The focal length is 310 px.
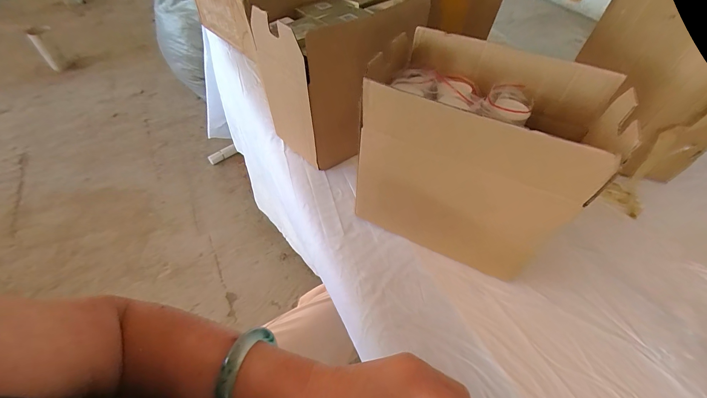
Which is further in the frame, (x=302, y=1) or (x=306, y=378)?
(x=302, y=1)

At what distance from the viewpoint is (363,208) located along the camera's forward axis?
44.2cm

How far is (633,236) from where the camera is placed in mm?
467

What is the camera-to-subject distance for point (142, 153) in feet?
4.66

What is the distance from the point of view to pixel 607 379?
34.0cm

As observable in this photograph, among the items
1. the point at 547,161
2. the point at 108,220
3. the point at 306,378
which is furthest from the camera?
the point at 108,220

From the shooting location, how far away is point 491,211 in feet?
1.12

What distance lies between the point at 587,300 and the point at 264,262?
3.073 feet

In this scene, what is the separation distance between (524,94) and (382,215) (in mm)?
225

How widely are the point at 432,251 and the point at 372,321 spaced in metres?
0.13

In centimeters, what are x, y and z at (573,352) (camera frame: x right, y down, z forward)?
(25.1, 17.5, 35.6)

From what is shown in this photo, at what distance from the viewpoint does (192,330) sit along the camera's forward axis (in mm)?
269

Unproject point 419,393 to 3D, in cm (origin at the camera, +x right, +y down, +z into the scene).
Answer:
(4.5, 13.1, 21.1)

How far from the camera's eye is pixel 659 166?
1.643 feet

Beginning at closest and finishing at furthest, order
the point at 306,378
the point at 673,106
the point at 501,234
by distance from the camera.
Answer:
the point at 306,378
the point at 501,234
the point at 673,106

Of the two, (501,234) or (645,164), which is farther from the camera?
(645,164)

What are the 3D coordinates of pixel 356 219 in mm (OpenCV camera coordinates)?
(5, 31, 471)

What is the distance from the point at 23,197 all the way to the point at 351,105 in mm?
1574

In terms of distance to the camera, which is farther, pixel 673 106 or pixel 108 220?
pixel 108 220

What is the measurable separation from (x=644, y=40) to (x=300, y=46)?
547mm

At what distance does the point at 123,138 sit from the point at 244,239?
88.9 cm

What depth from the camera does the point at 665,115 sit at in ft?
1.48

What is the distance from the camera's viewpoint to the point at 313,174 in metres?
0.52
